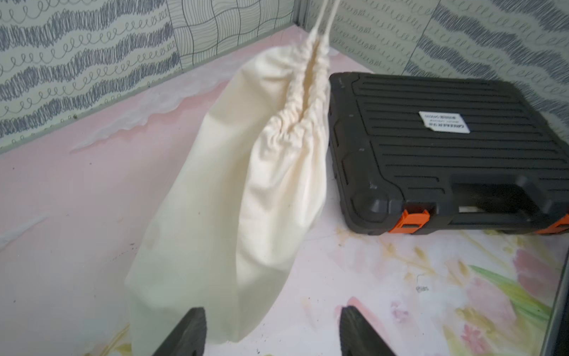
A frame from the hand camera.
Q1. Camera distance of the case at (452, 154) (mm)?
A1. approximately 357 mm

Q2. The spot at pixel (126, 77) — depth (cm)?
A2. approximately 46.9 cm

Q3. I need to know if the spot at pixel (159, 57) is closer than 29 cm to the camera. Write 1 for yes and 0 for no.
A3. 0

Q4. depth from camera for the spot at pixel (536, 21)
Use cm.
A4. approximately 43.7 cm

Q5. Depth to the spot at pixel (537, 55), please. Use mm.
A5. approximately 455 mm

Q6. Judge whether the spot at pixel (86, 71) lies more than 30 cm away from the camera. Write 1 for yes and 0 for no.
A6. 1

